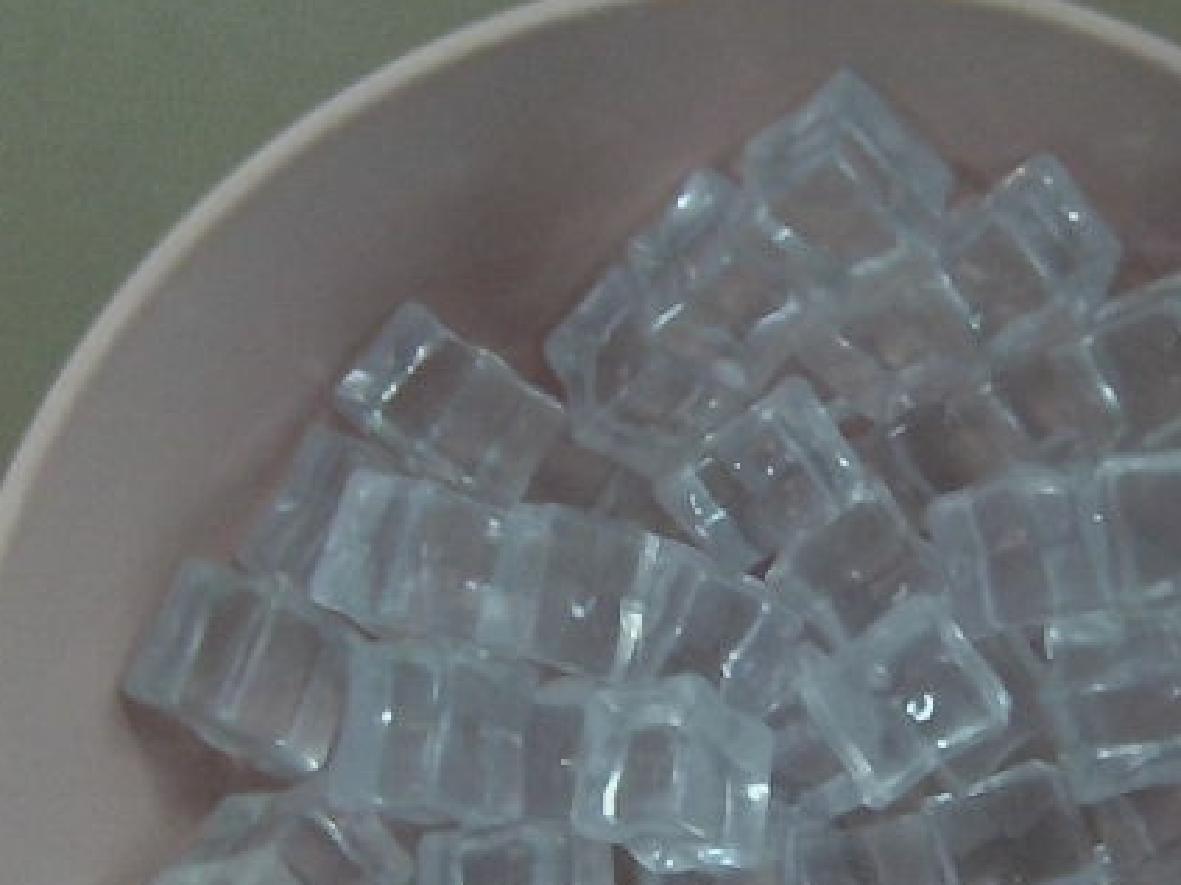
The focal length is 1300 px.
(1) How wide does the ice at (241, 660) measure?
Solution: 0.027 metres, roughly.
